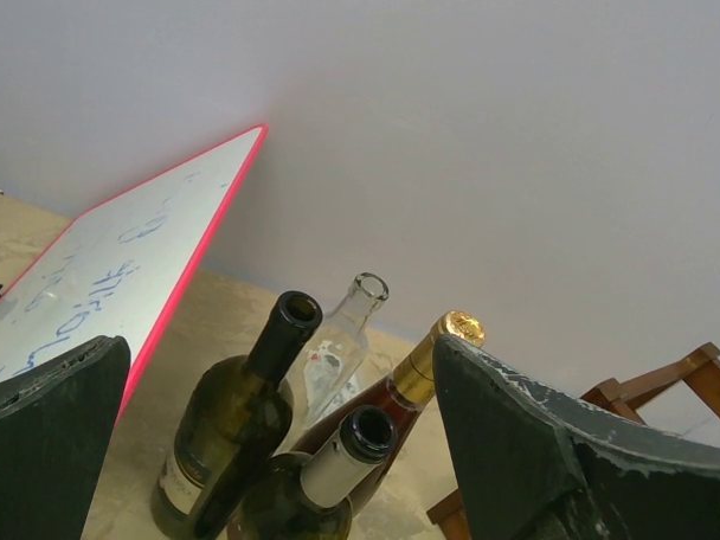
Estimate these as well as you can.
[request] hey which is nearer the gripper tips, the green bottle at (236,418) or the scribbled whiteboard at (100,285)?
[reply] The green bottle.
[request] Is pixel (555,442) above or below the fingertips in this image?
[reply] Below.
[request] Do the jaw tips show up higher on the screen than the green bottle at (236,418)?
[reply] Yes.
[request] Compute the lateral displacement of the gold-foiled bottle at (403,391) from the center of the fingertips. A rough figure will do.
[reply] 0.07 m to the right.
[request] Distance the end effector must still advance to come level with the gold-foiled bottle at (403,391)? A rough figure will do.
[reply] 0.07 m.
